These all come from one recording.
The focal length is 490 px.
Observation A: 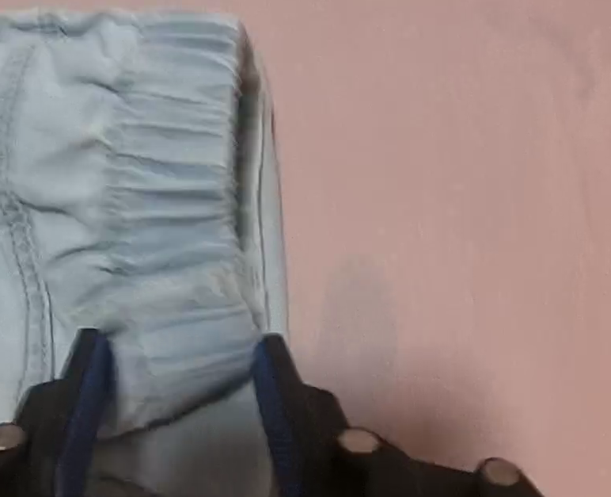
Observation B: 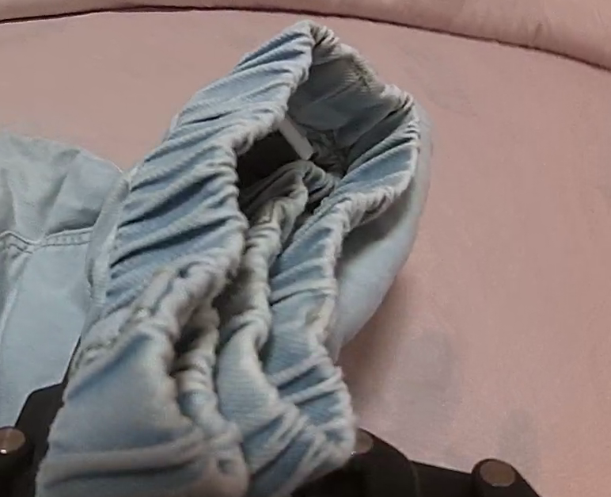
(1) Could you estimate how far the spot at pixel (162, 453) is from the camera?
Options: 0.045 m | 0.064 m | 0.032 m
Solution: 0.064 m
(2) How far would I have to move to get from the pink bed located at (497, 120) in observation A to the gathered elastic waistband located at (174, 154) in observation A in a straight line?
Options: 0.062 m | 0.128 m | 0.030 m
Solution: 0.128 m
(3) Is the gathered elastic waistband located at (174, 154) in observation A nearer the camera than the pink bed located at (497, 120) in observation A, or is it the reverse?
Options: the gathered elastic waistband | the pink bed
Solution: the gathered elastic waistband
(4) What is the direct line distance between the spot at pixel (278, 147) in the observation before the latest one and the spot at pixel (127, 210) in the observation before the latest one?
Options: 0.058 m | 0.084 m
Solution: 0.058 m
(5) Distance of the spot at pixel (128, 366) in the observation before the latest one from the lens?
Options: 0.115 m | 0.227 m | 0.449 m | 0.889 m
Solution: 0.115 m
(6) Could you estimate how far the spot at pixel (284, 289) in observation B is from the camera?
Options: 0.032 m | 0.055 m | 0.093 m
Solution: 0.093 m
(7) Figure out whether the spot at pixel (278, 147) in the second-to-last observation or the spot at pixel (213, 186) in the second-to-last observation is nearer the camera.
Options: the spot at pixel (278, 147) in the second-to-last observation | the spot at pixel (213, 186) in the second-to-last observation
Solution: the spot at pixel (213, 186) in the second-to-last observation
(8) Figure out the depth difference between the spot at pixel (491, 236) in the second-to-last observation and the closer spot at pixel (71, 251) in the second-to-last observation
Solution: 0.023 m.
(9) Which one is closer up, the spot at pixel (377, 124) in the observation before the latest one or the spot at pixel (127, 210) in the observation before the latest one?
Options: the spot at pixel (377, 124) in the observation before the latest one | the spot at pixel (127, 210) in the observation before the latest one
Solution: the spot at pixel (127, 210) in the observation before the latest one
